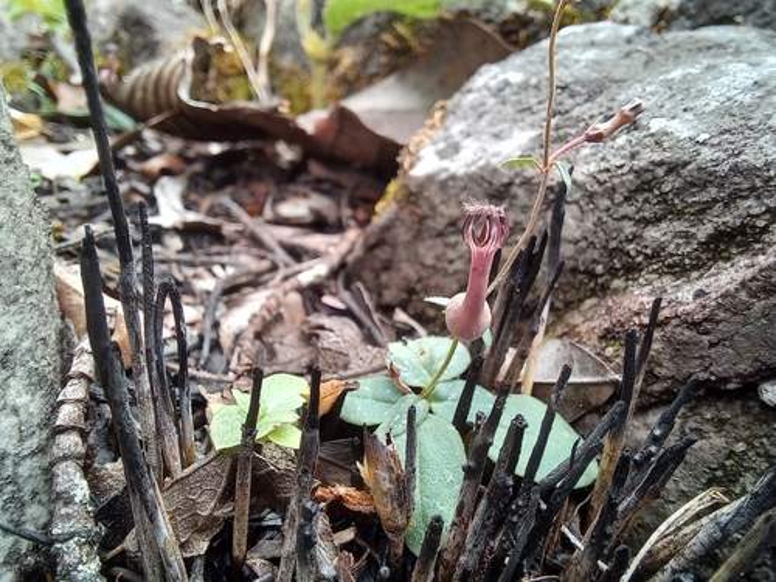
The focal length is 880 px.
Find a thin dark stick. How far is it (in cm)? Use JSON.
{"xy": [151, 339], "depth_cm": 14.5}
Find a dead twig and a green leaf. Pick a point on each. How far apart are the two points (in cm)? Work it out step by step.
Dead twig: at (244, 478), depth ~ 14.3 cm
Green leaf: at (433, 477), depth ~ 15.6 cm
Gap across the image ~ 3.2 cm
Depth gap = 15.6 - 14.3 = 1.3 cm
Total distance = sqrt(gap across the image**2 + depth gap**2) = sqrt(3.2**2 + 1.3**2) = 3.5 cm
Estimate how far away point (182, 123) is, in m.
0.286
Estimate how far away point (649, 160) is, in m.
0.187
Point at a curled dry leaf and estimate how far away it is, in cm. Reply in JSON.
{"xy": [242, 115], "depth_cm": 27.9}
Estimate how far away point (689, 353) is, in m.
0.168
